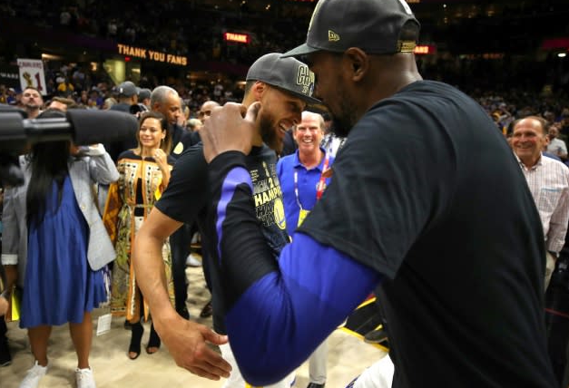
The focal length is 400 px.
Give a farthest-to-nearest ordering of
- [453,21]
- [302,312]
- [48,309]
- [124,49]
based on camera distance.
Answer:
[453,21], [124,49], [48,309], [302,312]

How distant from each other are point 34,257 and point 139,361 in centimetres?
128

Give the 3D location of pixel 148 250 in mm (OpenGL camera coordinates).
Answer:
(-587, -245, -1717)

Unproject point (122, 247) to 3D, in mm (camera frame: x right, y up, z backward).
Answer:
(-1395, -459, -3442)

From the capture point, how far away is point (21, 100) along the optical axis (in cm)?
437

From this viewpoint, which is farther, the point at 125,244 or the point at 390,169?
the point at 125,244

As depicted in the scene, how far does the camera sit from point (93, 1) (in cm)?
2387

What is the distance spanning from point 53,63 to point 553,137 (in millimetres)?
22034

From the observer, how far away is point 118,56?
73.5ft

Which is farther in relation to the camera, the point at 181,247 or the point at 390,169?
the point at 181,247

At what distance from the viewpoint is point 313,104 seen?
6.24ft

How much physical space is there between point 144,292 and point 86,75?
1995cm

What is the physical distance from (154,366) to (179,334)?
2230 millimetres

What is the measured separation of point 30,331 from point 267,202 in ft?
7.27

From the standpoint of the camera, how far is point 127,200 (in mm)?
3394

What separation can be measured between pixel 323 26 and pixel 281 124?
94 cm

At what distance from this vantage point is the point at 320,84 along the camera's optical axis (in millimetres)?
1124

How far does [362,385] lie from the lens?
163cm

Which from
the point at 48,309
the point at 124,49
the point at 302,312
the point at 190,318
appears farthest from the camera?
the point at 124,49

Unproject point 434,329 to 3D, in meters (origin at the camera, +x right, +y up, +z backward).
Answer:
(0.34, -0.30, -0.89)

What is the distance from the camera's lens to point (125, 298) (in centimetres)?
352

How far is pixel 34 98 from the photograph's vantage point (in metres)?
4.20

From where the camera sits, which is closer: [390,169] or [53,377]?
[390,169]
